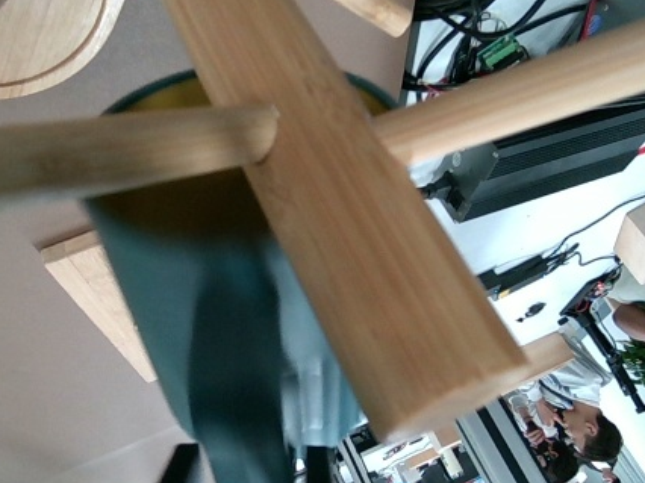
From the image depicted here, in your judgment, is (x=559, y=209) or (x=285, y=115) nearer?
(x=285, y=115)

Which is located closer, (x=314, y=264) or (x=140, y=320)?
(x=314, y=264)

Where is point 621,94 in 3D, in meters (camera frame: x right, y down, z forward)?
(0.043, -0.021, 0.088)

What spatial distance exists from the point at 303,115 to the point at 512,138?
51.9cm

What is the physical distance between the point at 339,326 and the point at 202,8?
68 millimetres

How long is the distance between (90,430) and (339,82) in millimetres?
859

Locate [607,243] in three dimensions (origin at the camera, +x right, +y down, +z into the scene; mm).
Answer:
(573, 5, 1215)

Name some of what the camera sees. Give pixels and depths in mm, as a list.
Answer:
- cup (224, 364): 112 mm
- peg (26, 167): 64 mm

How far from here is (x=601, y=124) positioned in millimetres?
613

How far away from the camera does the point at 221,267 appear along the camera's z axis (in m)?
0.102

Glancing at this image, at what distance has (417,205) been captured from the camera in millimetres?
88

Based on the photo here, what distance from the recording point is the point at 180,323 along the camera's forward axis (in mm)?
109

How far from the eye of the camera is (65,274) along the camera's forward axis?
0.476 metres

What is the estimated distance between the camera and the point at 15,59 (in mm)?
315

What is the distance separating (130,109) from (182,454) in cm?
8.7

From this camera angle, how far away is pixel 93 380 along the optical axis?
2.281 ft

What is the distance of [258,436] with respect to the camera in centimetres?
12.2

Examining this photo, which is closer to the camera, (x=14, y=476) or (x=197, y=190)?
(x=197, y=190)
